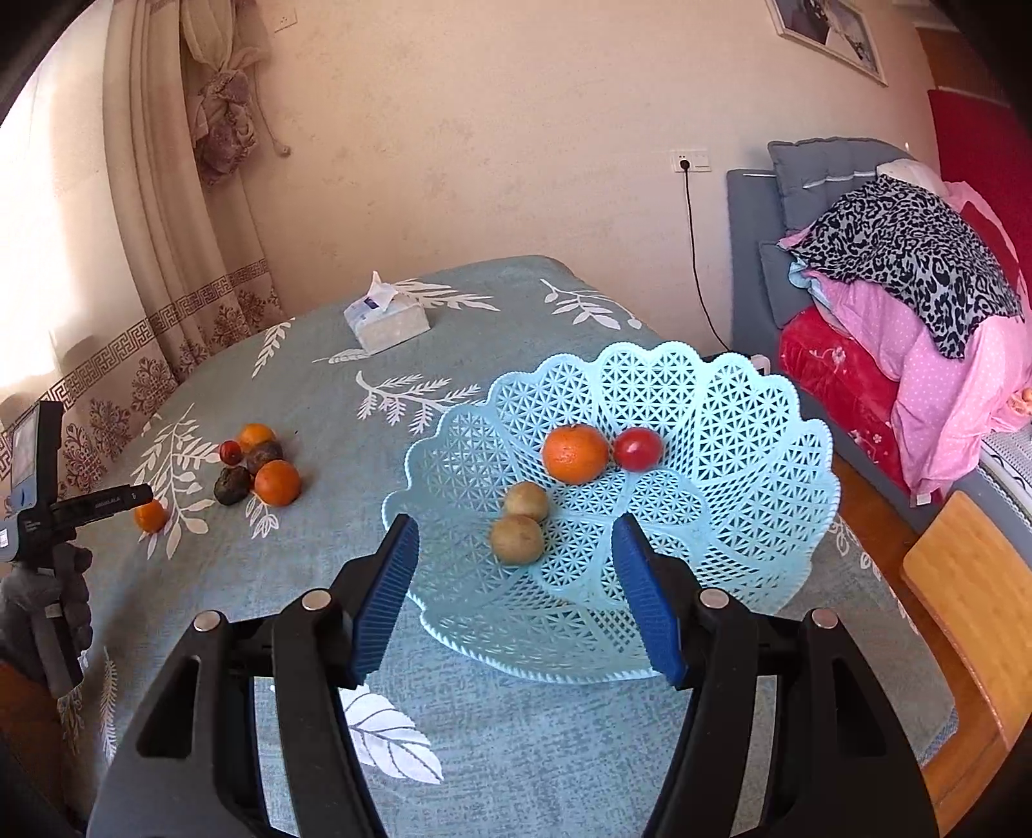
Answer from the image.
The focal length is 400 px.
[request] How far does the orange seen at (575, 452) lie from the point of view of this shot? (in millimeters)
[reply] 226 mm
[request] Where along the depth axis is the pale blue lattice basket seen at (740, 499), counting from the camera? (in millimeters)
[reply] 181 mm
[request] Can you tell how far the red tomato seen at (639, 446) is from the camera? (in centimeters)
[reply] 22.3 cm
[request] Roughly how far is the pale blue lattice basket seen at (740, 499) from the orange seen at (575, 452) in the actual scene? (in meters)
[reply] 0.097 m
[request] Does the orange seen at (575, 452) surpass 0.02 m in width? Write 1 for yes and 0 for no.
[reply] 1
